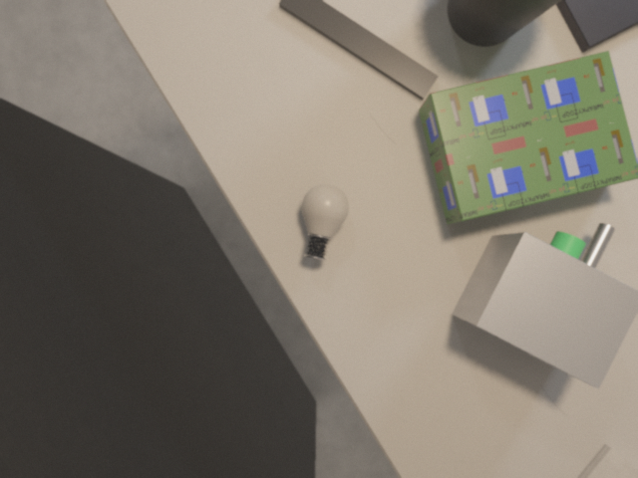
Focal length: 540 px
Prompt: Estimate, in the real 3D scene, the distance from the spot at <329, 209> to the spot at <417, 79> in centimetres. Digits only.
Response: 12

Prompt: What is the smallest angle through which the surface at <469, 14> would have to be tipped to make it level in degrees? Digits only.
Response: 83

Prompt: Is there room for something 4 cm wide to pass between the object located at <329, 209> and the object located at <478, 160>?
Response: yes

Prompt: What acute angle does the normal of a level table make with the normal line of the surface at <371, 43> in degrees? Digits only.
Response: 0

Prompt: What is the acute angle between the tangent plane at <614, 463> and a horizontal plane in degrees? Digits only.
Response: 0

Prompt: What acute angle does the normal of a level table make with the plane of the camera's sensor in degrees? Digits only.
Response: 88

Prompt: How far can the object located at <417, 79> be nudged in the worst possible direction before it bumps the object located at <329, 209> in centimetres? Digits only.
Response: 9

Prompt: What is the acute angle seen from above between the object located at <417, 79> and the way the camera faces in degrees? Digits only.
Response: 58

